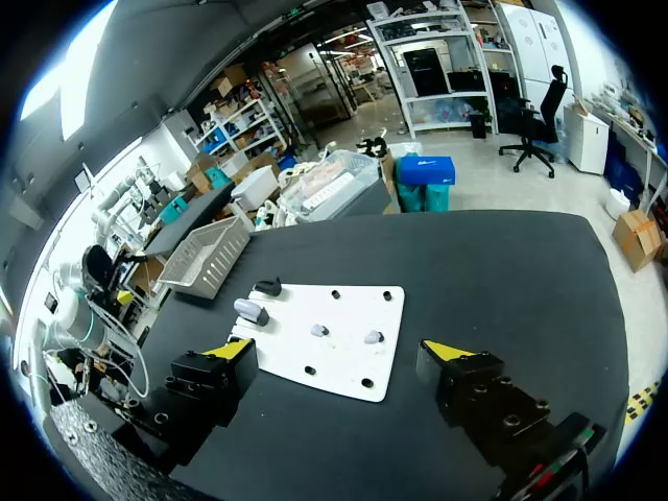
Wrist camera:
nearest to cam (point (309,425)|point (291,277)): point (309,425)
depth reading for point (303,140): 3435 millimetres
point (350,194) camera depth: 739 millimetres
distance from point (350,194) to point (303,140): 3376 millimetres
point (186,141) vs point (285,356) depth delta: 3258 millimetres
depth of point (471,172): 1648 millimetres
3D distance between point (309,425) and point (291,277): 272 millimetres
